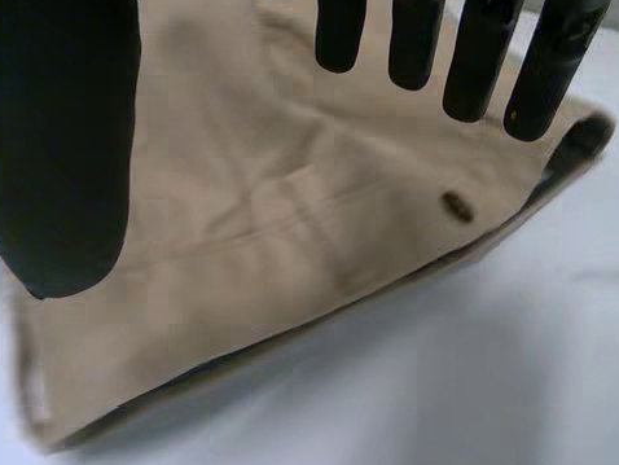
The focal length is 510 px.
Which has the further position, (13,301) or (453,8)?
(453,8)

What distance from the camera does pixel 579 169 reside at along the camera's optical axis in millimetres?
311

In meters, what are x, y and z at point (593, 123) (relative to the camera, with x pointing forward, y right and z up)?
(0.345, 0.199, 0.076)

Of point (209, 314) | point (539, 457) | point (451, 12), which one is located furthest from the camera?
point (451, 12)

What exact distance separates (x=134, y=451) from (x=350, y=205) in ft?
0.494

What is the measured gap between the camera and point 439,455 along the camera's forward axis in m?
0.167

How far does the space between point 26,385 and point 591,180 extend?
0.309m

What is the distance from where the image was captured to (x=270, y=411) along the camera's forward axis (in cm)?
17.8

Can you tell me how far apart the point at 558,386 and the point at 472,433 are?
4.1 cm

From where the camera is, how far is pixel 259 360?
195 mm

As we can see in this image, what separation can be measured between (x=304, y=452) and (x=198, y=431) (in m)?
0.036

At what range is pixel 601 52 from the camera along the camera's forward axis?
1.702 feet

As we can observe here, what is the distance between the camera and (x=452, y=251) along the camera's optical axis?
24.7 centimetres

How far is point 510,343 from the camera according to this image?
0.662ft

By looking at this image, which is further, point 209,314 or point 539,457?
point 209,314

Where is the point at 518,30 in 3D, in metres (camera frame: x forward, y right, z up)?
(0.565, 0.239, 0.231)

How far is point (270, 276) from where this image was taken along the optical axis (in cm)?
23.1

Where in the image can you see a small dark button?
(456, 207)
